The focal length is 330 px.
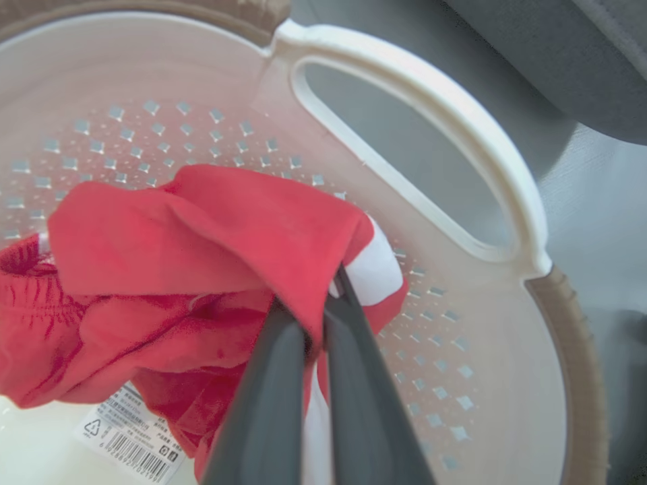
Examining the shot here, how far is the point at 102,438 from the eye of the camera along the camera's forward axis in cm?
19.6

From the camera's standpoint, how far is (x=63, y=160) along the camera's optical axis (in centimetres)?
14.0

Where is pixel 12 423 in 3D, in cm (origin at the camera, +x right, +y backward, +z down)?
(-17.9, -18.2, 10.4)

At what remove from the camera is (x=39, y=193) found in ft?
0.479

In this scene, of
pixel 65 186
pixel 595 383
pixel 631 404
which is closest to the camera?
pixel 595 383

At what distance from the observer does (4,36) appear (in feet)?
0.290

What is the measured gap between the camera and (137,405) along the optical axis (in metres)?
0.202

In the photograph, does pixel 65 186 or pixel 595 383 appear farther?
pixel 65 186

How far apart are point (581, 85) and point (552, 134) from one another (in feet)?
0.317

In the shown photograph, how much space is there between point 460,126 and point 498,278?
0.058 meters

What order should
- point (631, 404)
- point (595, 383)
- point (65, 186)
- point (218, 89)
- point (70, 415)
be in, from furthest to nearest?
point (631, 404), point (70, 415), point (65, 186), point (218, 89), point (595, 383)

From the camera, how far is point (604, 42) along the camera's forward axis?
0.205 metres

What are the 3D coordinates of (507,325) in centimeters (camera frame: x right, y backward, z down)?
(6.5, -11.6, 2.9)

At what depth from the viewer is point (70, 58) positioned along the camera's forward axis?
0.343 ft

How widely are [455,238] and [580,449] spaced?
0.073m

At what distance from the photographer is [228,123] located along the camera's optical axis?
0.444ft

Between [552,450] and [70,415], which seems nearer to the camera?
[552,450]

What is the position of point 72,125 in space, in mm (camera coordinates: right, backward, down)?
(-101, -129, -47)

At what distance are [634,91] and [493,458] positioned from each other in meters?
0.263

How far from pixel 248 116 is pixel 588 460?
0.159m

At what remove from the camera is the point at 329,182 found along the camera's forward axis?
0.136 metres

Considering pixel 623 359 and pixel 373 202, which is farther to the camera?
pixel 623 359

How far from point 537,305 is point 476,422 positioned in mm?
54
